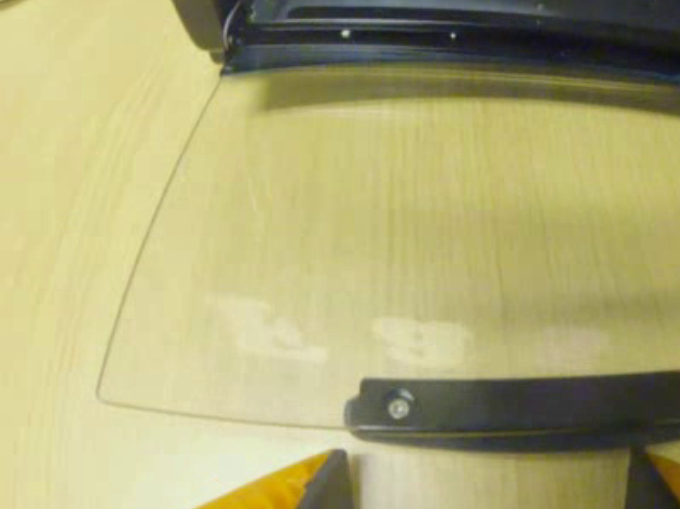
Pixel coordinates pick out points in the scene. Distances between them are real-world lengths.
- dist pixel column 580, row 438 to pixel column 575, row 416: 2.3 centimetres.
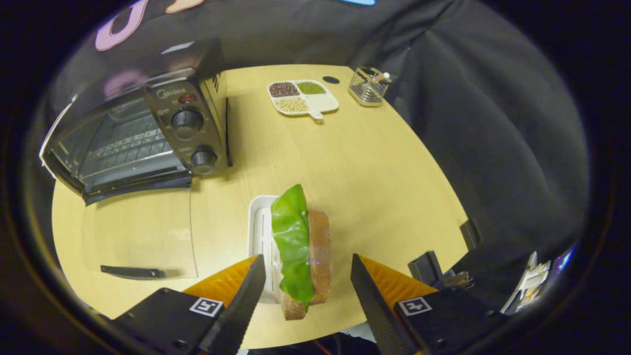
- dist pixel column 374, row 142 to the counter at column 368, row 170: 9.8 centimetres.
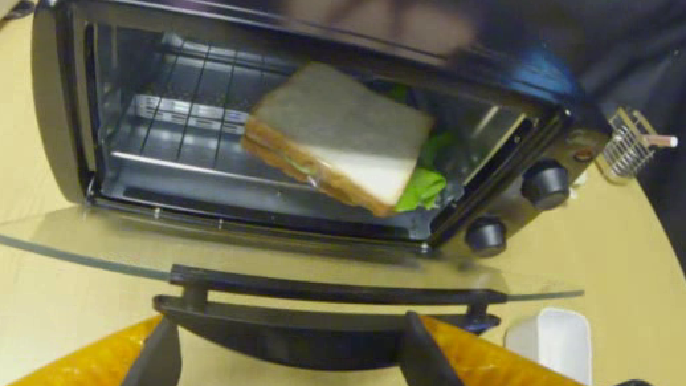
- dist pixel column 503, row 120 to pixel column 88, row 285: 29.9 centimetres.
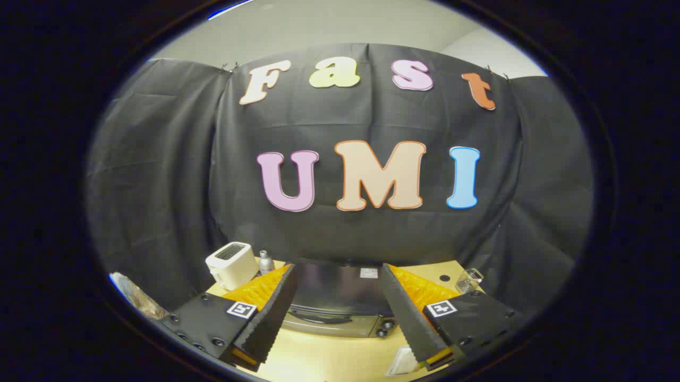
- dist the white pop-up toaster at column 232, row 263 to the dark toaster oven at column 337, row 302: 41.9 centimetres.
